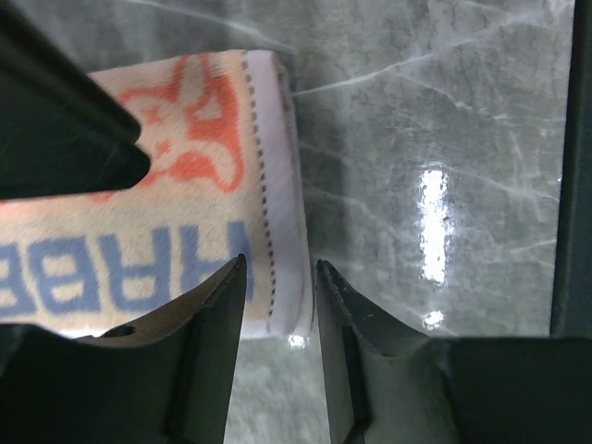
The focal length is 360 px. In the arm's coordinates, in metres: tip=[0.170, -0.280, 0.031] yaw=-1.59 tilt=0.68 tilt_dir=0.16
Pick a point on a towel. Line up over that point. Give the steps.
Towel: at (91, 261)
Going straight down, the gripper lands at: (286, 257)
Error right in the image ≈ -0.097 m
Error up in the image ≈ -0.007 m
Image right, in the arm's axes = (cos(yaw), sin(yaw)) = (cos(-1.59), sin(-1.59)) = (-0.019, -1.000)
Image up, in the arm's axes = (-sin(yaw), cos(yaw)) = (1.000, -0.019)
Move = error right × image right + error up × image up = -0.097 × (-0.019, -1.000) + (-0.007) × (1.000, -0.019) = (-0.005, 0.097) m
Goal = tip + move = (0.170, -0.280) + (-0.005, 0.097) = (0.165, -0.183) m
Length of the move = √((-0.005)² + 0.097²) = 0.097 m
Already lined up (within 0.02 m)? 0.097 ≥ 0.02, so no
